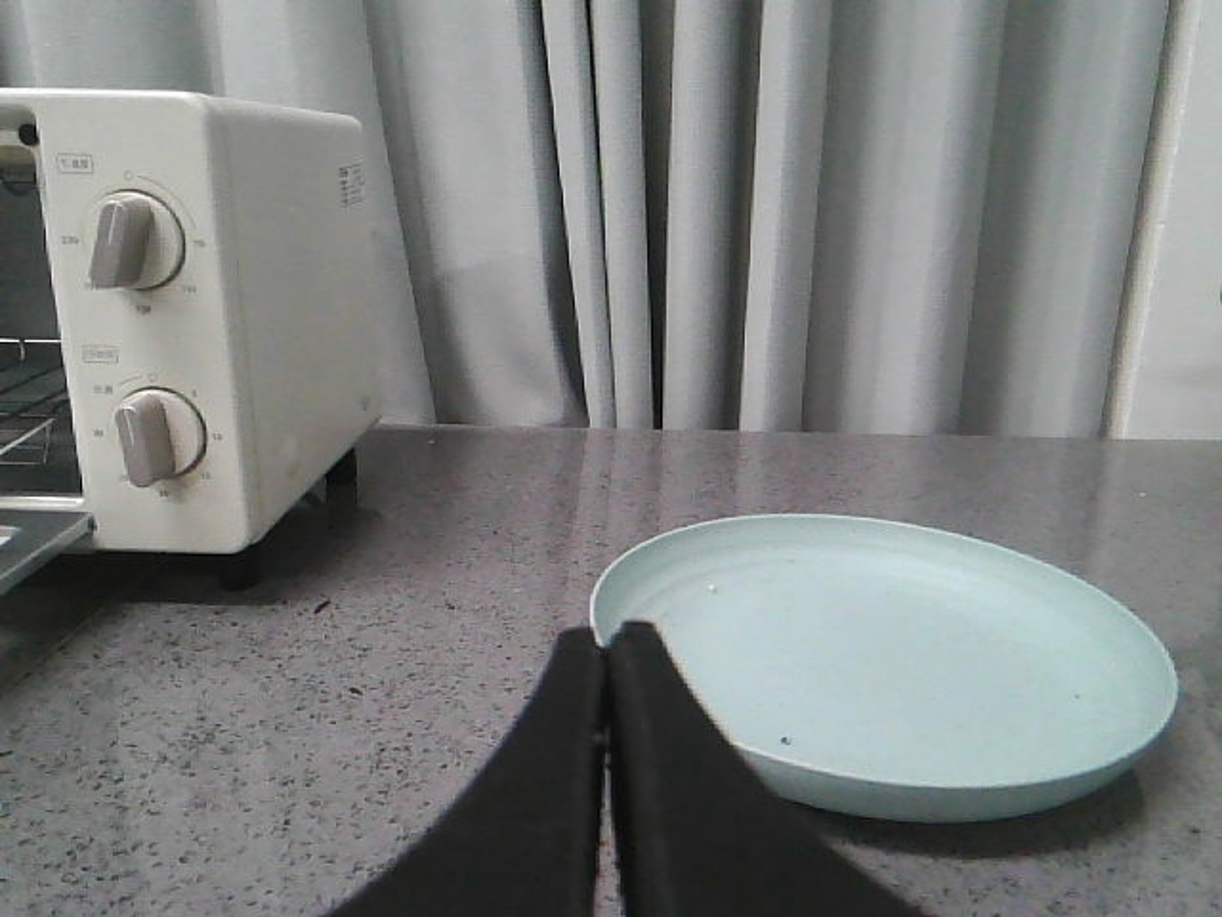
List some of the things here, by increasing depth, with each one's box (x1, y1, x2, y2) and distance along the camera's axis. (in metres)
- light green plate: [592, 516, 1178, 821], 0.350 m
- white toaster oven: [0, 90, 380, 588], 0.357 m
- white curtain: [0, 0, 1169, 436], 0.667 m

